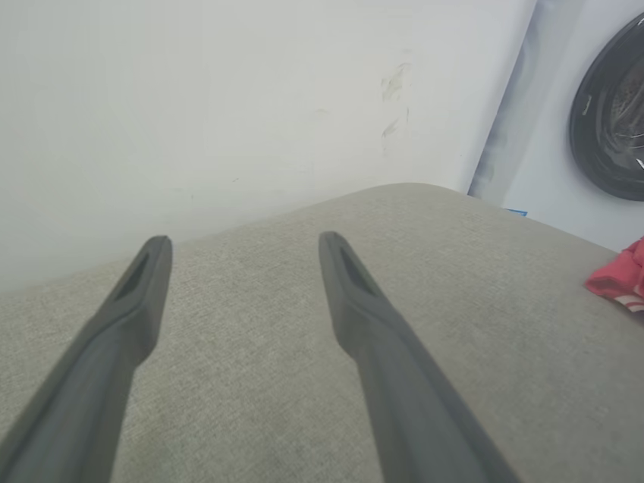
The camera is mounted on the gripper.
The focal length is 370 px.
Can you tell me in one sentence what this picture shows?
A two-fingered gripper points toward a plain grey surface beside a white wall, with part of a white appliance and some red fabric at the right.
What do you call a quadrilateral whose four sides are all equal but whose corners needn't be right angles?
A rhombus
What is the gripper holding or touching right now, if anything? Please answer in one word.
Nothing
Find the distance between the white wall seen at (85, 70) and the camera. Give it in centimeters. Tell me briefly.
Roughly 32.6 cm from the viewpoint.
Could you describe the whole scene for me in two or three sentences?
Two dark gripper fingers reach up from the bottom of the view over a mostly bare, speckled grey surface. Behind it is a white wall with a few scuff marks. On the right are part of a white appliance with a round dark door, which looks like a washing machine, and a bit of red cloth with white on it.
